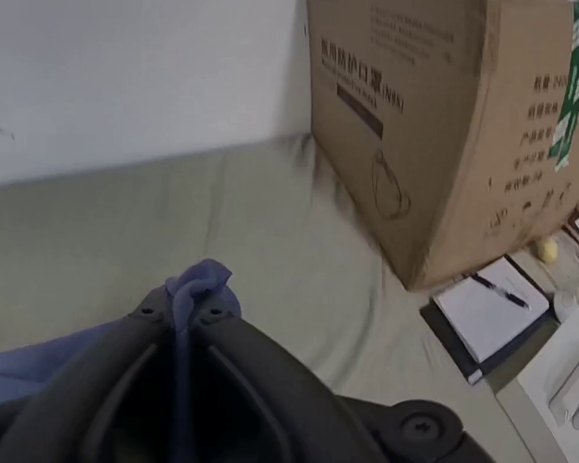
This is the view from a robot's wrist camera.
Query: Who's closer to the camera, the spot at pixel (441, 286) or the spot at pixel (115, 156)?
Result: Looks like the spot at pixel (441, 286).
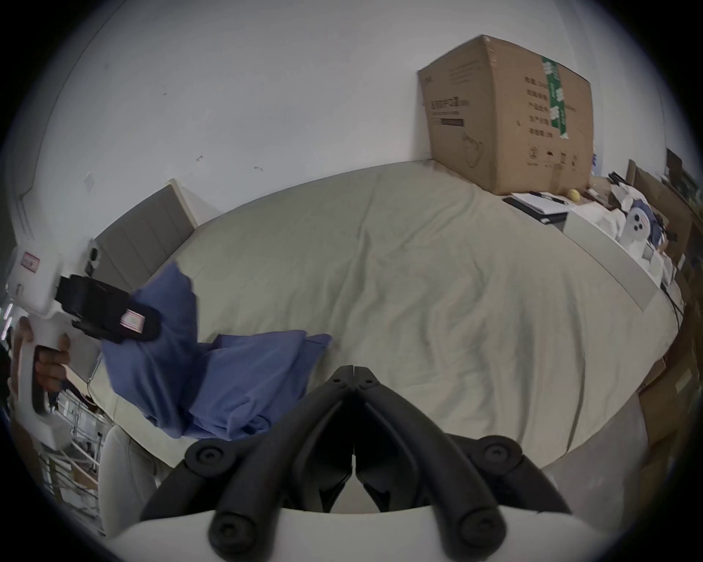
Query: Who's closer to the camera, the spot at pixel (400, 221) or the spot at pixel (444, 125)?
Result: Looks like the spot at pixel (400, 221).
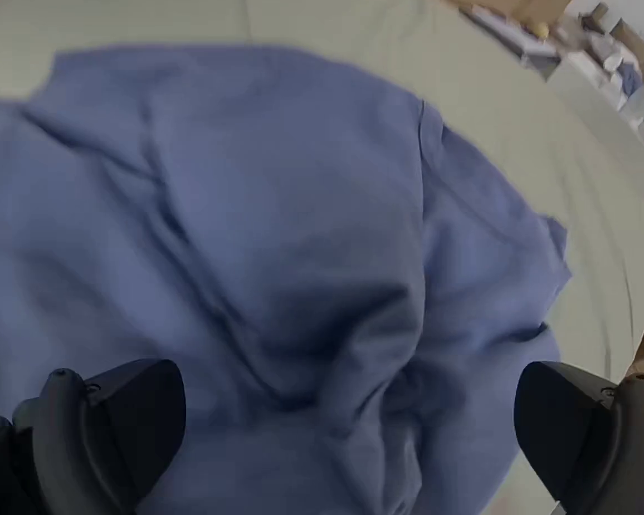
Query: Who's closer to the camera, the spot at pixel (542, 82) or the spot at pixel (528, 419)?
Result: Looks like the spot at pixel (528, 419).
